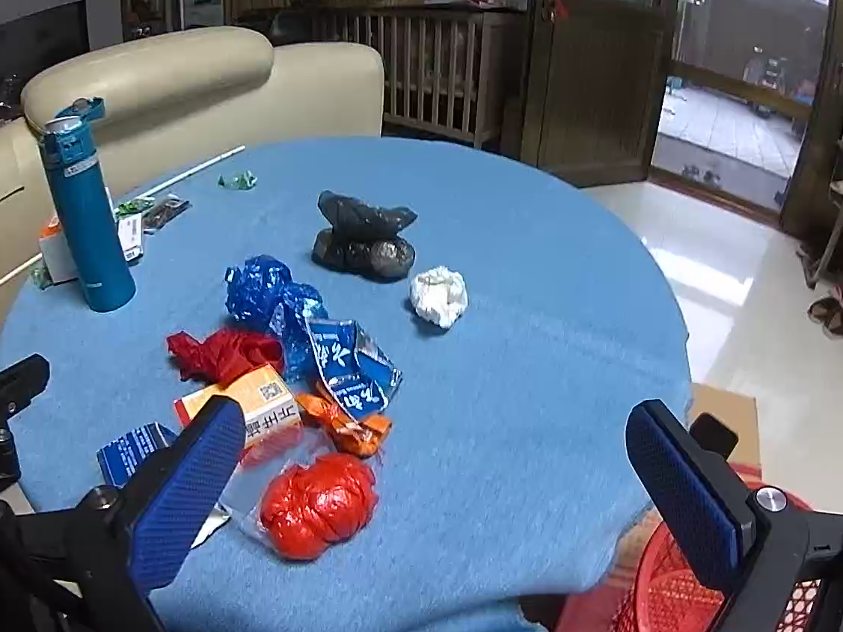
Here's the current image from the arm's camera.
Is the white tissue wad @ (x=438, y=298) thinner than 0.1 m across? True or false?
True
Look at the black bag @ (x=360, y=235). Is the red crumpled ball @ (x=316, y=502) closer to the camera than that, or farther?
Closer
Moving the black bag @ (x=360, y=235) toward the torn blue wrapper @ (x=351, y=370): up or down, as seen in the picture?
Down
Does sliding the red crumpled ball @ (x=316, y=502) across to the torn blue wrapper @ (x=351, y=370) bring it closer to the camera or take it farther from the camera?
Farther
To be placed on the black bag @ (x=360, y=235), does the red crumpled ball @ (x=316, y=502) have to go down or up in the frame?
Up
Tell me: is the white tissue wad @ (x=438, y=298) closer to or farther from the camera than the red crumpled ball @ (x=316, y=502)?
Farther
